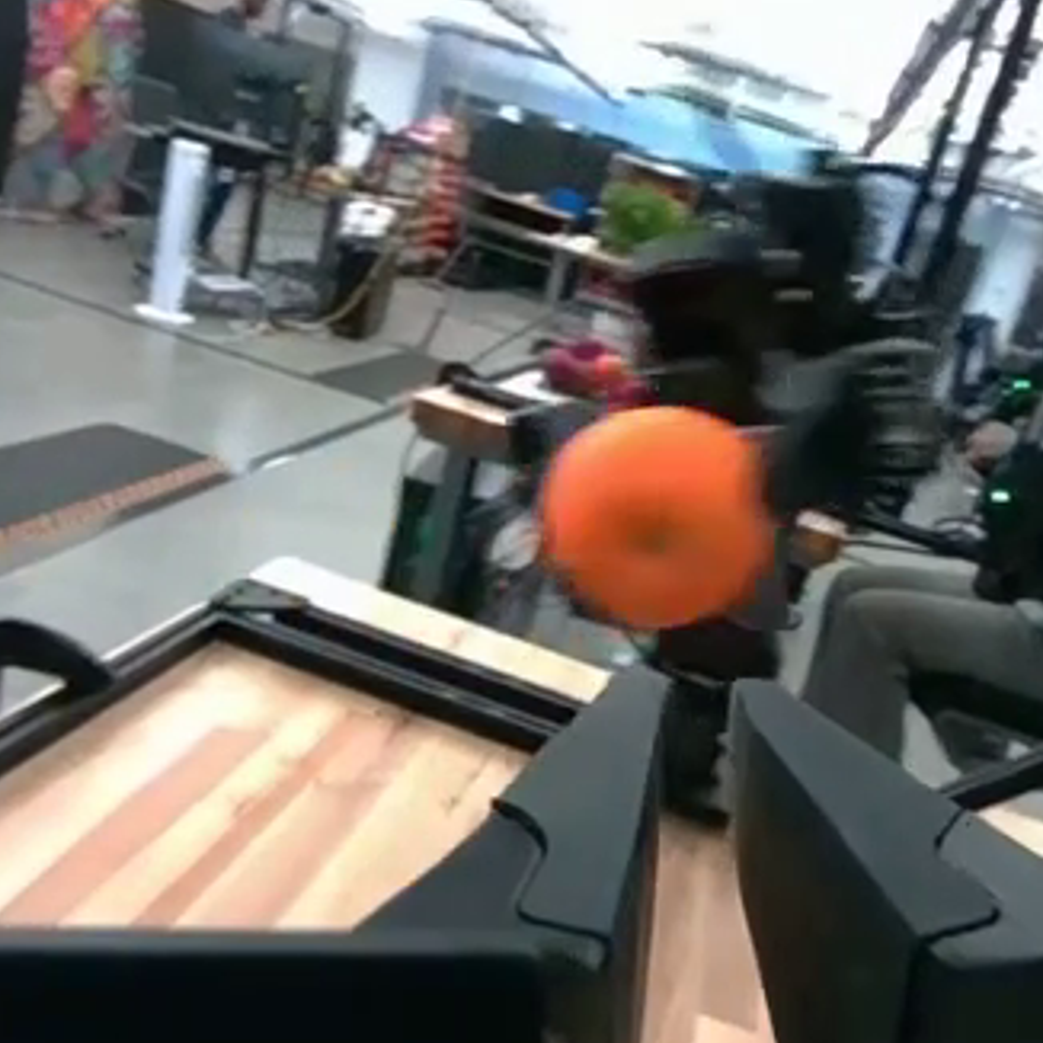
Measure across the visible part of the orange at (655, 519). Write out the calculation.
Physical size ≈ 7.8 cm
Edge pixels: (637, 409), (673, 624)
Size in the image = sqrt((673 - 637)^2 + (624 - 409)^2) = 218 px
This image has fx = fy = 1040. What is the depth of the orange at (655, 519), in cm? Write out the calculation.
Depth = focal length * physical size / size in the image = 1040 * 7.8 / 218 = 37.2 cm
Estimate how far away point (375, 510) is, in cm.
351.3
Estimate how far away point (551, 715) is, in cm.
79.5
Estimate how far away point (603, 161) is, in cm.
525.8
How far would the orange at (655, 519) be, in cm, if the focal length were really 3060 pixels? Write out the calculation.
Depth = focal length * physical size / size in the image = 3060 * 7.8 / 218 = 109.5 cm
